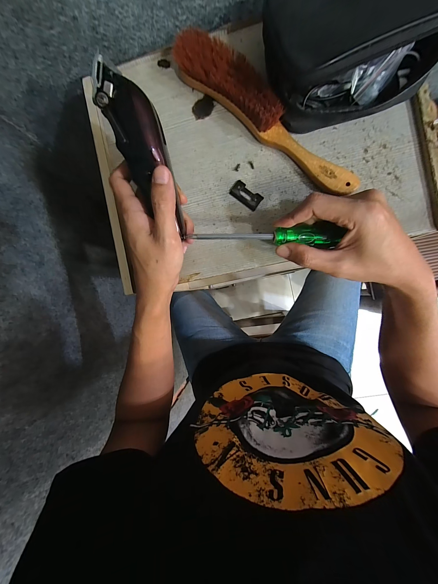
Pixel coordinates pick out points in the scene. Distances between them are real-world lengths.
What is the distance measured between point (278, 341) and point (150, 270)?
455 mm

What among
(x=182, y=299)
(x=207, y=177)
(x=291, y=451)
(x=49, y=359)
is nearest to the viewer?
(x=291, y=451)

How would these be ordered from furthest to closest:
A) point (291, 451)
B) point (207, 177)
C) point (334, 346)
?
point (334, 346), point (207, 177), point (291, 451)

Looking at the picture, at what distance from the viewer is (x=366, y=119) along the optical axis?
0.262 metres

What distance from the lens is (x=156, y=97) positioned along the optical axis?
0.295 meters

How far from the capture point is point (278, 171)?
0.278m

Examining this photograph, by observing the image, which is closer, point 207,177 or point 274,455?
point 274,455

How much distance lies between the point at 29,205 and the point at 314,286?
0.719 metres

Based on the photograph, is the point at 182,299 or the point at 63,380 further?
the point at 182,299

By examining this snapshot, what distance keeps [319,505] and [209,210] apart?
1.061ft

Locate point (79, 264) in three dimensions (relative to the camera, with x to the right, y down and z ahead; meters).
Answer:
(-0.346, -0.067, 0.549)

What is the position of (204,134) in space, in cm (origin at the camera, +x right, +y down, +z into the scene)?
(-2.0, -20.6, 28.9)

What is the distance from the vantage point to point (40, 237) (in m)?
0.456

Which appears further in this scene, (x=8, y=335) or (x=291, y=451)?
(x=8, y=335)

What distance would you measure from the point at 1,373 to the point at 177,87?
0.485 metres

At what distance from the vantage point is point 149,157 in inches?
8.49

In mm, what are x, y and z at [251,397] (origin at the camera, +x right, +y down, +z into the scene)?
(52, 168, 351)

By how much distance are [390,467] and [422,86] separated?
16.28 inches

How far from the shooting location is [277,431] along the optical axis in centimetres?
28.8

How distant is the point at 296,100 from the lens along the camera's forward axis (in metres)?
0.258

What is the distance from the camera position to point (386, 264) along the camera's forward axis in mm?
213

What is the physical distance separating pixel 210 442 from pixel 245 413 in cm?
6.5

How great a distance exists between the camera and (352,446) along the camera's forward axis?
245mm
